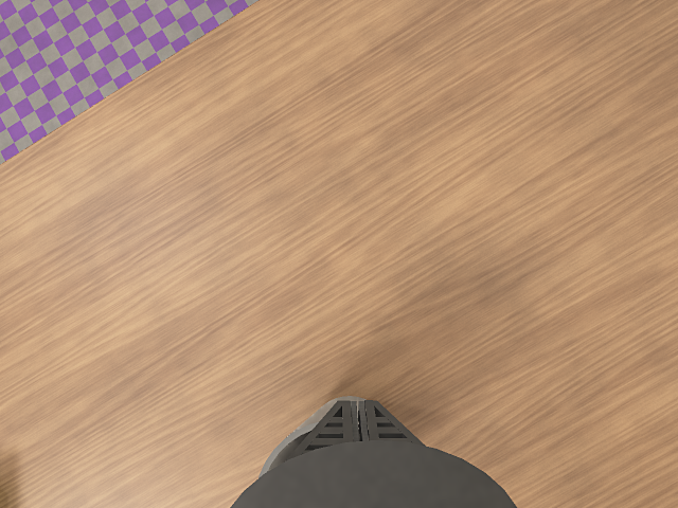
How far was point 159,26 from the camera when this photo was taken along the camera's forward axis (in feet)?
3.81

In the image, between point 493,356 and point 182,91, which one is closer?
point 493,356

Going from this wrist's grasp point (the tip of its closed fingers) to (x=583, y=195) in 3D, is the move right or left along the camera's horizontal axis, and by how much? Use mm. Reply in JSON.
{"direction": "right", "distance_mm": 160}

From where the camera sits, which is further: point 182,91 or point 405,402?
point 182,91

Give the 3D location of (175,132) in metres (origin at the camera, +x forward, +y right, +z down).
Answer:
(0.334, -0.122, -0.090)

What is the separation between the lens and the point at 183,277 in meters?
0.33

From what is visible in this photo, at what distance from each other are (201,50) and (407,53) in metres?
0.15

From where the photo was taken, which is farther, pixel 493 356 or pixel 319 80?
pixel 319 80

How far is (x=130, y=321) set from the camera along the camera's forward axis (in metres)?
0.33

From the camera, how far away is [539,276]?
30.6 centimetres

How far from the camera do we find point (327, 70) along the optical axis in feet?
1.07

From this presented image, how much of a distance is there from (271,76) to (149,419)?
26.4 cm

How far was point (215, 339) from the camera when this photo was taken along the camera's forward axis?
1.055ft

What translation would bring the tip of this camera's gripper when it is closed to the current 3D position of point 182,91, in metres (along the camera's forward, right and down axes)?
(0.160, -0.124, -0.182)

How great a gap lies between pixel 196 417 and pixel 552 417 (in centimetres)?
24.5

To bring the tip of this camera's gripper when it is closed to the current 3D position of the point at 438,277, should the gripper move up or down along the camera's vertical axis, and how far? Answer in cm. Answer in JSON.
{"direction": "up", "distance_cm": 4.4}

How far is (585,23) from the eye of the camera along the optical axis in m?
0.32

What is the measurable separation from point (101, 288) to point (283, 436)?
171mm

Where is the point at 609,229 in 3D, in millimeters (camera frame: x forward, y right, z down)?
(305, 184, -17)

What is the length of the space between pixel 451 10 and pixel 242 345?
28.4 cm

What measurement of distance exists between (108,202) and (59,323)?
96mm

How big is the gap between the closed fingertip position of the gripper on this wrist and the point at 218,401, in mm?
176

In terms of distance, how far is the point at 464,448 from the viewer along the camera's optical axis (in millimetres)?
303

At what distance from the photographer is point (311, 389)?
1.030 ft

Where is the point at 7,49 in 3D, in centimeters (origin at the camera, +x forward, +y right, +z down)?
(119.3, -88.0, -54.5)
